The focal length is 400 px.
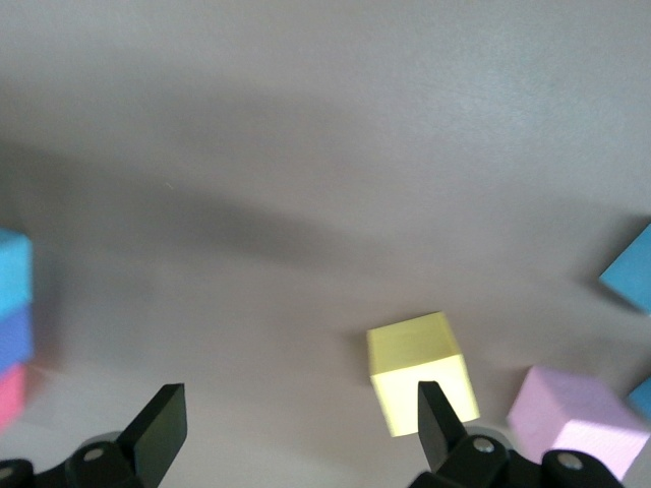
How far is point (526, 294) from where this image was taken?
312 millimetres

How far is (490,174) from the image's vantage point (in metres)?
0.28

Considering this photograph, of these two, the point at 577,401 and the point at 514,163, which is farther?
the point at 577,401

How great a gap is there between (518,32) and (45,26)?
315 mm

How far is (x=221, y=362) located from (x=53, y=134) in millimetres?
226

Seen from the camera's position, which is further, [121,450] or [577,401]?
[577,401]

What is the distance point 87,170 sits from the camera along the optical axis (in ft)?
0.98

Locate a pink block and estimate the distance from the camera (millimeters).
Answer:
(574, 417), 287 millimeters

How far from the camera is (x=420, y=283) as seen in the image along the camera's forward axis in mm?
314

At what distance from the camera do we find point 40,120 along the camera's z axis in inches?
11.36

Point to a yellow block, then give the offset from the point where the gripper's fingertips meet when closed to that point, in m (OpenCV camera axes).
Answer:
(419, 371), offset (0.074, 0.027, 0.107)

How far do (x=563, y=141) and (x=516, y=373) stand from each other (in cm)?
19.4

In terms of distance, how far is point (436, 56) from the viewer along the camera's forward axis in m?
0.26

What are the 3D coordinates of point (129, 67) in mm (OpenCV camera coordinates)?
(-138, -124, 272)

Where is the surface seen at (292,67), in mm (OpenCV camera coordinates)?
(-24, -121, 266)

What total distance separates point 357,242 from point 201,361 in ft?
0.59

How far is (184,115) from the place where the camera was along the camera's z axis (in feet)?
0.92

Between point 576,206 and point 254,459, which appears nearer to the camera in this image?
point 576,206

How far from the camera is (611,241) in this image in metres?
0.29
